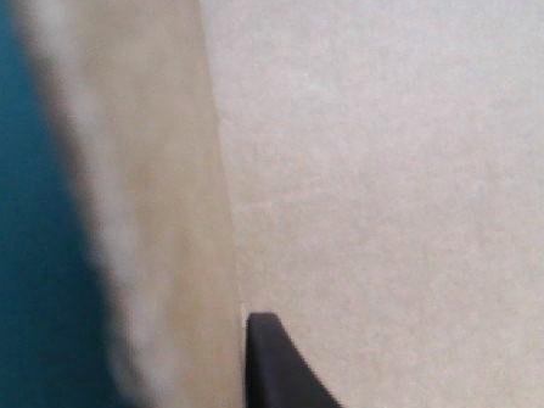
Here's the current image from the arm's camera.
1. Camera distance of pixel (323, 353) (meters)?
0.18
2. depth from camera for pixel (212, 266)
Measure in meters.
0.17
3. Judging from the image, how far is pixel (212, 266) from pixel (323, 353) (meters)?
0.04
4. Quick one: depth of pixel (368, 200) (meters)?
0.17
